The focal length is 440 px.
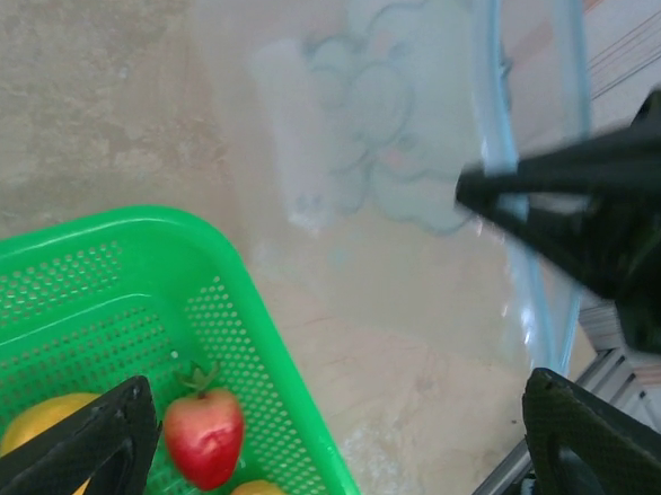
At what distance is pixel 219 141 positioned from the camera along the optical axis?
462 millimetres

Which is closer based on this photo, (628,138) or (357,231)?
(628,138)

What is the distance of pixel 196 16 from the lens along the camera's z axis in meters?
0.506

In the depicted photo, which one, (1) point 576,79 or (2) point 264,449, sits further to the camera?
(1) point 576,79

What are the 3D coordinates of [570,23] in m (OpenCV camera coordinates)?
(0.335, -0.314, 0.603)

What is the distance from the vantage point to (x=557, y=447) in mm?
85

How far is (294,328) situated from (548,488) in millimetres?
356

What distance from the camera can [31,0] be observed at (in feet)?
1.364

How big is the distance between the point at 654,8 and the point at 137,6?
0.613 m

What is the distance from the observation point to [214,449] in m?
0.317

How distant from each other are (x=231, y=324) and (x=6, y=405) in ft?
0.530

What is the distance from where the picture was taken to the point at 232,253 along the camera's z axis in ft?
1.059

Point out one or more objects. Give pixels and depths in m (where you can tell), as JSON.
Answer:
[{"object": "strawberry", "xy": [204, 434], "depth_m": 0.314}, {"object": "bag", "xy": [393, 167]}]

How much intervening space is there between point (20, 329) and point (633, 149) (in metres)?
0.384

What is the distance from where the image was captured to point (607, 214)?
0.171m

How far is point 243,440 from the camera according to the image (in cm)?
33.9

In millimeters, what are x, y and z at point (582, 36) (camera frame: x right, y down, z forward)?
(348, -291, 595)

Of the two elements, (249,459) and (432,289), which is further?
(432,289)
